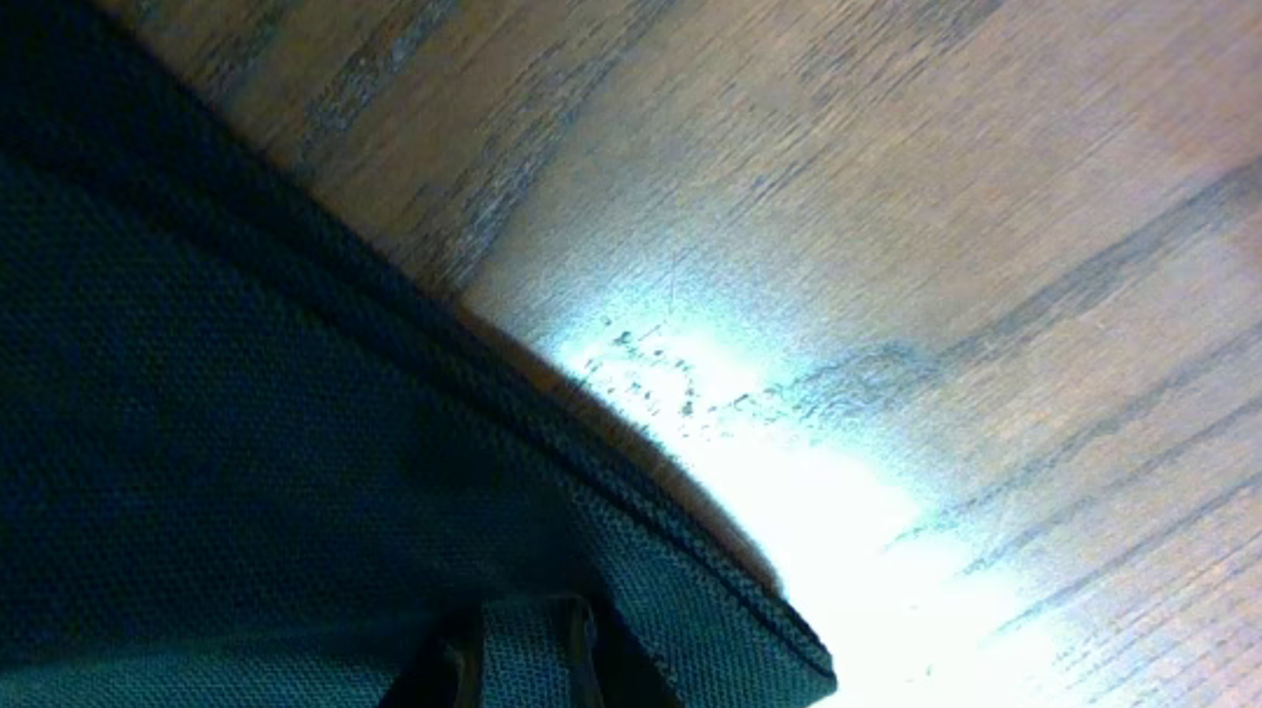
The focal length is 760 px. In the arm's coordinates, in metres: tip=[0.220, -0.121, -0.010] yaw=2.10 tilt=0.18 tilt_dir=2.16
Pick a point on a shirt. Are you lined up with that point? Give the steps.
Shirt: at (132, 431)
Spot straight below the gripper: (519, 655)
Gap right in the picture ≈ -0.040 m
Gap up in the picture ≈ 0.035 m
Picture right, in the arm's axes = (cos(yaw), sin(yaw)) = (cos(2.10), sin(2.10)) = (-0.505, 0.863)
Picture up, in the arm's axes = (-sin(yaw), cos(yaw)) = (-0.863, -0.505)
Move = gap right × picture right + gap up × picture up = -0.040 × (-0.505, 0.863) + 0.035 × (-0.863, -0.505) = (-0.010, -0.052) m
Goal = tip + move = (0.220, -0.121) + (-0.010, -0.052) = (0.210, -0.173) m
Length of the move = √((-0.010)² + (-0.052)²) = 0.053 m
Lined up (within 0.02 m)? 0.053 ≥ 0.02, so no
